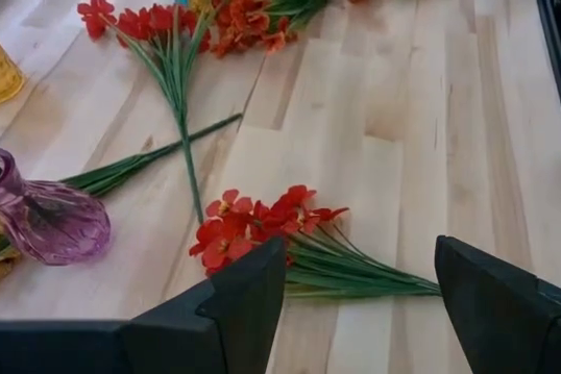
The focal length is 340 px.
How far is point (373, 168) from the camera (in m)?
0.34
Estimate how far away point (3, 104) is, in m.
0.35
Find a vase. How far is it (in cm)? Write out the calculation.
Position in the image: (53, 218)
Edges: (23, 251), (59, 182)
Size in the image = sqrt((59 - 23)**2 + (251 - 182)**2) = 78 px
Physical size ~ 5.2 cm
Distance from the camera = focal length * physical size / size in the image = 340 * 5.2 / 78 = 22.7 cm
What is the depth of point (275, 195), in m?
0.32
